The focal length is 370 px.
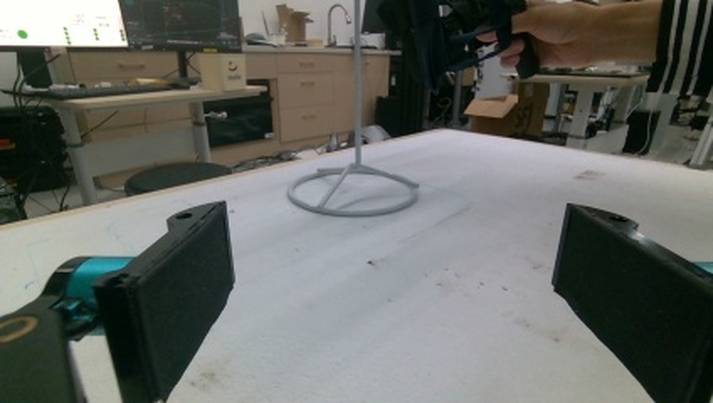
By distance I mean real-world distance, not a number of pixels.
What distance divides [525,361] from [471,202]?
0.210 m

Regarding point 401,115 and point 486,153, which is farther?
point 401,115

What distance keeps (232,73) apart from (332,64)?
1.657m

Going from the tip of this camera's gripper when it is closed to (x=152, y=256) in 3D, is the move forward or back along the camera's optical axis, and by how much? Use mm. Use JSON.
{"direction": "back", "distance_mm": 49}

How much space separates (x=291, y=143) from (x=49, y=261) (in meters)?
2.901

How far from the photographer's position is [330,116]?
3.257m

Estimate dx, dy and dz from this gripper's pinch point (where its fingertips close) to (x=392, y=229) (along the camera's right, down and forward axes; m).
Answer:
(0.021, 0.016, 0.195)

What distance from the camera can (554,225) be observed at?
0.315 meters

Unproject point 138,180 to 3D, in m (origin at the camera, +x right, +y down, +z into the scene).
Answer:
(-0.665, -0.064, 1.107)

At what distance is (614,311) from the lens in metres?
0.076

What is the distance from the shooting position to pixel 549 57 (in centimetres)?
40.0

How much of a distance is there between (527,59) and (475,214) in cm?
20.1

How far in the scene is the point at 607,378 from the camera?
16.5 centimetres

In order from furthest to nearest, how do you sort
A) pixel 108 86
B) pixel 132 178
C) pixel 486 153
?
1. pixel 108 86
2. pixel 132 178
3. pixel 486 153

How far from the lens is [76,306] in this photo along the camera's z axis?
0.062 m

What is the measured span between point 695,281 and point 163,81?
181.0 cm

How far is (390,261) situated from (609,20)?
32.8 cm

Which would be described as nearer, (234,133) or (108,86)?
(108,86)

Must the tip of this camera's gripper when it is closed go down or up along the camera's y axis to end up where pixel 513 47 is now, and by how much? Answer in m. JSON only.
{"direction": "up", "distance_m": 0.176}

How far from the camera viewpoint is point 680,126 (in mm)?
3504

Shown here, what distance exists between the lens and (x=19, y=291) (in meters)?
0.224

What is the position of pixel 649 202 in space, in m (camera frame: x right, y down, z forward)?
(0.300, 0.001, 0.371)

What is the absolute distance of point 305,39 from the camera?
10.070 feet

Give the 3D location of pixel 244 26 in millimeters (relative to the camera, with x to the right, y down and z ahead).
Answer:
(-872, -1367, 2824)

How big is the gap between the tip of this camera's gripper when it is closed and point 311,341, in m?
0.102

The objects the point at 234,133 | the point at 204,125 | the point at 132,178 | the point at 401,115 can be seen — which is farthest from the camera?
the point at 401,115

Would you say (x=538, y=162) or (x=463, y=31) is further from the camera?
(x=538, y=162)
